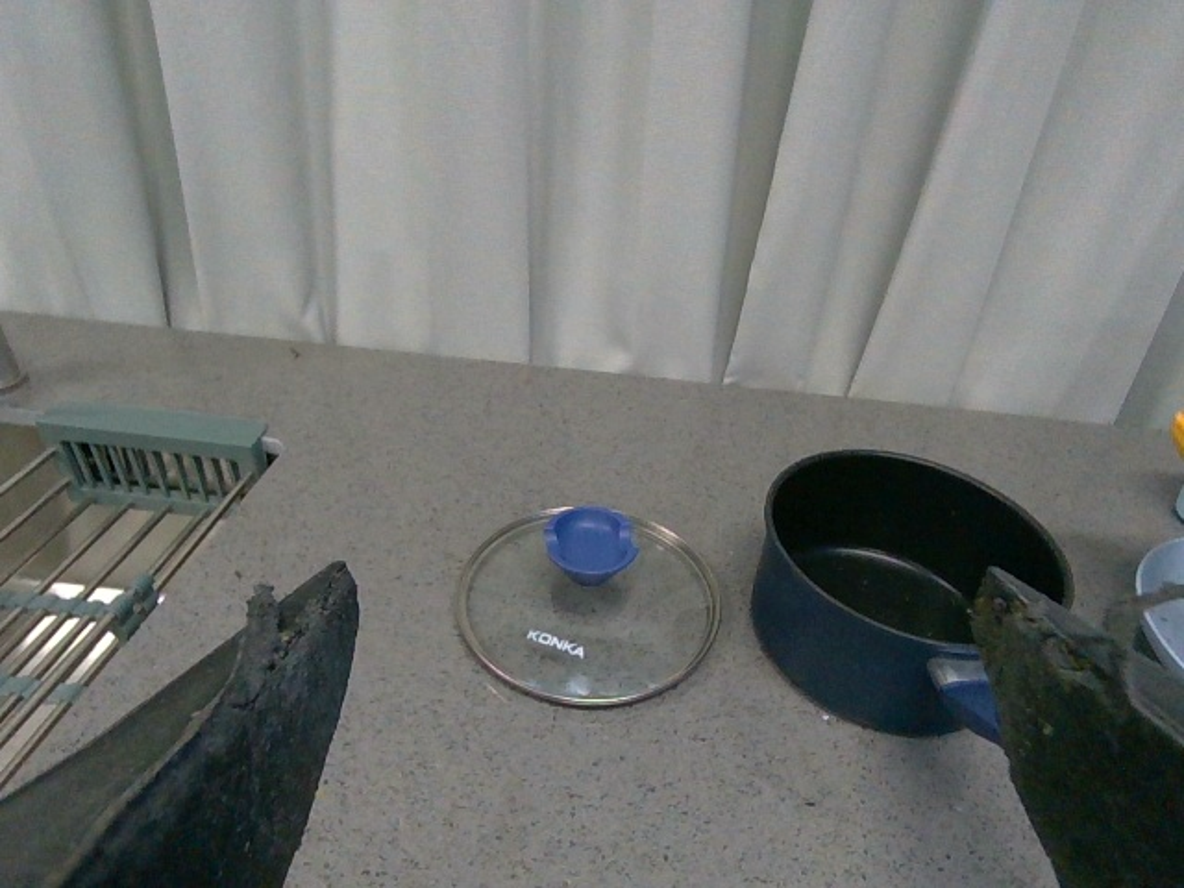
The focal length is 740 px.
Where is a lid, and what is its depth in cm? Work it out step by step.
Position in the image: (615, 639)
Edge pixels: (464, 574), (710, 641)
Size in the image = √((710 − 464)² + (641 − 574)²) = 255 px
Actual size ≈ 16.5 cm
Distance from the camera = focal length × actual size ÷ size in the image = 740 × 16.5 ÷ 255 = 47.9 cm
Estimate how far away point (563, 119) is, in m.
0.628
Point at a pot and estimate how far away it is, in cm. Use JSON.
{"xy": [881, 541], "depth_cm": 51.4}
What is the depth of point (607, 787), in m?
0.371
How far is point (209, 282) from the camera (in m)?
0.740
